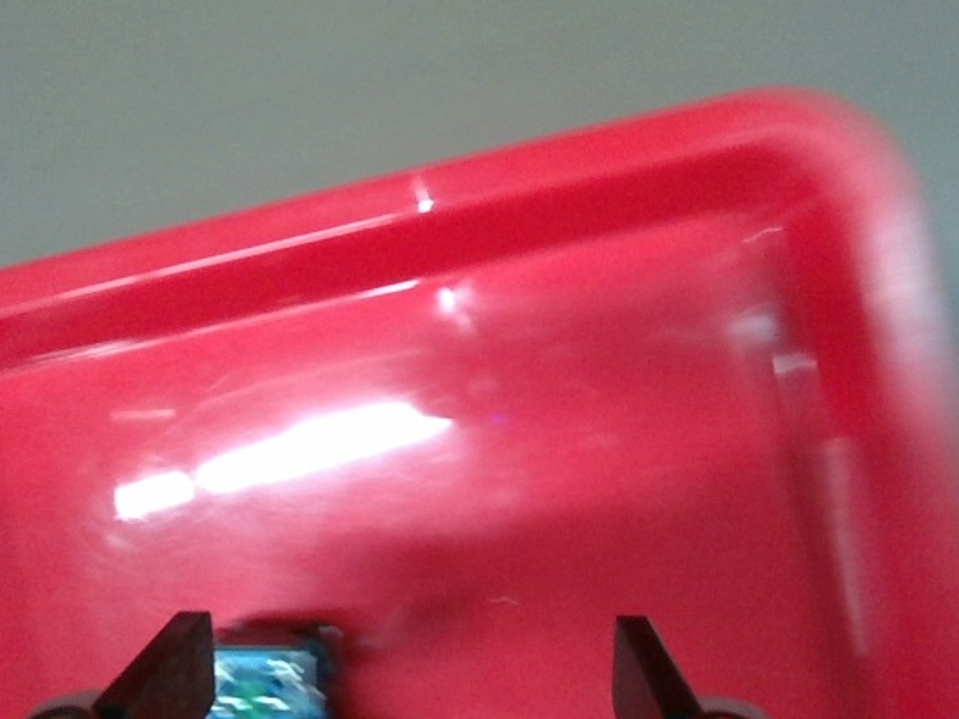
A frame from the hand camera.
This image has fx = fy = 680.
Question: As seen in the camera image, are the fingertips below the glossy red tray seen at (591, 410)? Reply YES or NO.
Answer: YES

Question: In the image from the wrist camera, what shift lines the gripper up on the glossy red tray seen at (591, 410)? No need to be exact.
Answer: right by 5 cm; up by 5 cm

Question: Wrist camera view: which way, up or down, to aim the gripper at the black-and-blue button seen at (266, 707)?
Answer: down

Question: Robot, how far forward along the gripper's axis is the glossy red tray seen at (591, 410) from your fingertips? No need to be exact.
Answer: 5 cm

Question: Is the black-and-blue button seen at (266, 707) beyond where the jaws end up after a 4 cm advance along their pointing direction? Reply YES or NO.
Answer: NO

